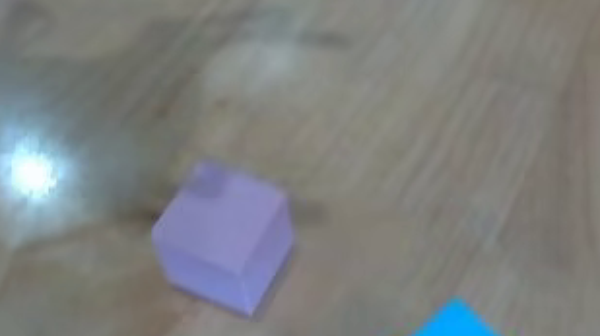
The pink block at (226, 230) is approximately 0.040 m in width.
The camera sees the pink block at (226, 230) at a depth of 0.224 m.
